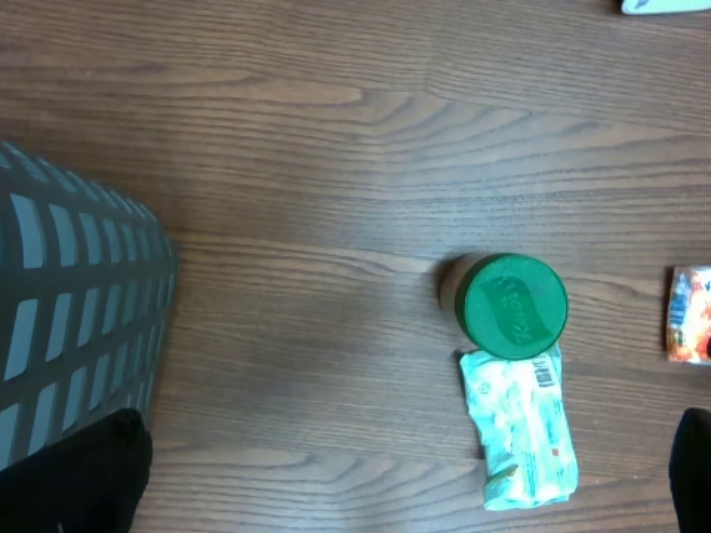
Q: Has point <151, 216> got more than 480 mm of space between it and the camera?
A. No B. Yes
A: A.
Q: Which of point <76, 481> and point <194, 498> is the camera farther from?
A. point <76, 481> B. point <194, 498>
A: B.
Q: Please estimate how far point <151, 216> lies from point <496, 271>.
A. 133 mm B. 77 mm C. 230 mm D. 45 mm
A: C.
